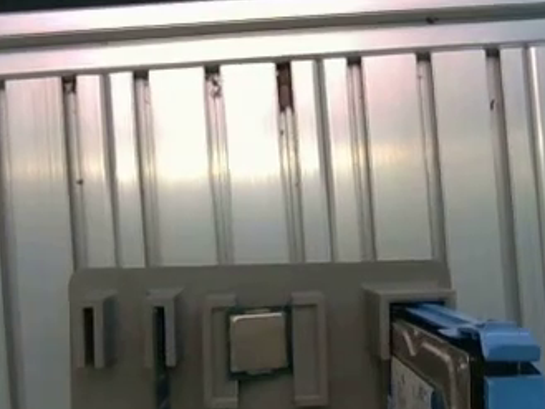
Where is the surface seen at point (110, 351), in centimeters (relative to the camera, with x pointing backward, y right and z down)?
(-34.3, -8.5, 7.8)

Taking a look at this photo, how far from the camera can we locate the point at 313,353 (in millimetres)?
347

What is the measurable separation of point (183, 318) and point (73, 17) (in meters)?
0.178

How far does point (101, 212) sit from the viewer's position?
0.365 m

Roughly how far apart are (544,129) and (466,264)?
89mm

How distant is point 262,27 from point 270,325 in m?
0.168

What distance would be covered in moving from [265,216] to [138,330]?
9.3 cm

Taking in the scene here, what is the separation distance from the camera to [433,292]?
13.11 inches

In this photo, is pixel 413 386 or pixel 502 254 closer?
pixel 413 386

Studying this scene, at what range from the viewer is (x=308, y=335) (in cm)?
34.8

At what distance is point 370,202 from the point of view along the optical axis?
37.1 centimetres

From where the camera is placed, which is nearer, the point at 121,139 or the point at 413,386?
the point at 413,386

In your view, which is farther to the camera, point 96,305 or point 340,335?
point 340,335

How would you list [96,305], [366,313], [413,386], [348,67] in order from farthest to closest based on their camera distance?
[348,67] > [366,313] > [96,305] > [413,386]

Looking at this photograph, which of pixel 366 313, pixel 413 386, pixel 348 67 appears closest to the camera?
pixel 413 386

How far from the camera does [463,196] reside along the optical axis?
37.0cm

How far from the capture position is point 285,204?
36.8 centimetres

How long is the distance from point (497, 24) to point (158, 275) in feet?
0.781

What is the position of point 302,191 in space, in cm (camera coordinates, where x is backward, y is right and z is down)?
(-36.7, 1.7, -0.7)

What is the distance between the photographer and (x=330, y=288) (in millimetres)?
356

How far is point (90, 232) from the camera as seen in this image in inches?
14.36

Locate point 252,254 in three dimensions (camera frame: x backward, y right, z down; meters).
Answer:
(-0.364, -0.011, 0.028)

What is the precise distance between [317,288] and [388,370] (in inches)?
2.24
